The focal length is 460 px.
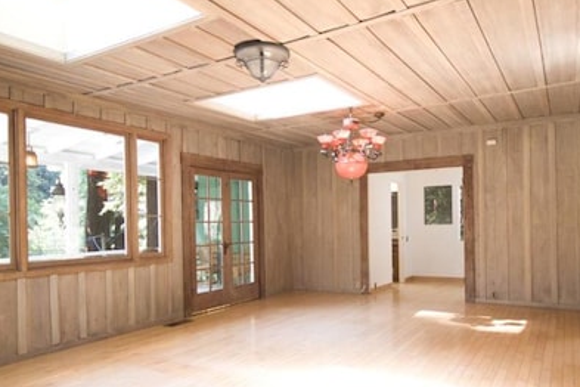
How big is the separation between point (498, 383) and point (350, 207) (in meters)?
4.94

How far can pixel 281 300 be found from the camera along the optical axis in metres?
7.58

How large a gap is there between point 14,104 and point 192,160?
2476 millimetres

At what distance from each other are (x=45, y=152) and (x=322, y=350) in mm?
5063

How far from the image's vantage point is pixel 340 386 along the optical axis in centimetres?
351

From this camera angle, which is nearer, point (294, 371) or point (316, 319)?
point (294, 371)

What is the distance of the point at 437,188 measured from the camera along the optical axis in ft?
34.7

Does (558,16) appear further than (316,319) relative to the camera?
No

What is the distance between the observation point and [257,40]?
3601 mm

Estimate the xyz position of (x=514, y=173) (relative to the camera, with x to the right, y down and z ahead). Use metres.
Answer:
(3.34, -0.28, 6.92)

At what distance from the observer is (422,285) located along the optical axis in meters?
9.17

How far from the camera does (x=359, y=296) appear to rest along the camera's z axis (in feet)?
25.8

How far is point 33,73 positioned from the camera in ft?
14.2

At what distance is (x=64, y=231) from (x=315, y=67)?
4.76 metres

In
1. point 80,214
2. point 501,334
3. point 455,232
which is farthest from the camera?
point 455,232

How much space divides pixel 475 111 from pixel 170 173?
420cm

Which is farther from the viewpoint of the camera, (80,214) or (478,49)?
(80,214)

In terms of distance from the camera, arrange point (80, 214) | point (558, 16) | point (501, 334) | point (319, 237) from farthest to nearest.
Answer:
point (319, 237)
point (80, 214)
point (501, 334)
point (558, 16)

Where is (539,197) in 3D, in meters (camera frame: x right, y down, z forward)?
(3.62, 0.07, 6.73)

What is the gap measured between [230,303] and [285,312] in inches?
41.5

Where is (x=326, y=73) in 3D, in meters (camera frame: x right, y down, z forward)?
(0.35, -1.14, 4.53)

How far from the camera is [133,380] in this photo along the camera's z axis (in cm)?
374

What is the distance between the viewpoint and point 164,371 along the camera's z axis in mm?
3965
